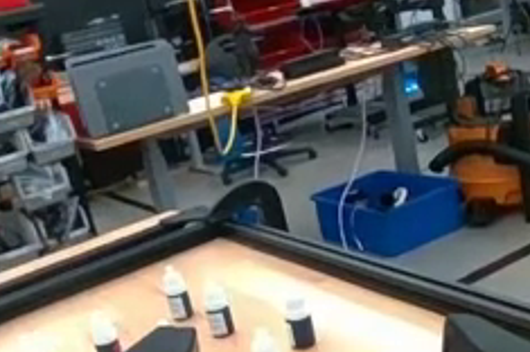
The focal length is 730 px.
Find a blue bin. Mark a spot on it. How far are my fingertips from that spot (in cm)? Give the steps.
Where the fingertips would meet: at (325, 342), depth: about 10.9 cm
Blue bin: at (398, 229), depth: about 283.6 cm
Ahead = object depth - fingertip depth = 283.6 - 10.9 = 272.7 cm
Right of the fingertips: about 54.9 cm
Down from the fingertips: about 2.3 cm
Total distance = sqrt(ahead^2 + right^2 + down^2) = sqrt(272.7^2 + 54.9^2 + 2.3^2) = 278.2 cm
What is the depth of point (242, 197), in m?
0.850
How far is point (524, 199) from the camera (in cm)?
288.6
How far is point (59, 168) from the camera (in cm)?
239.9
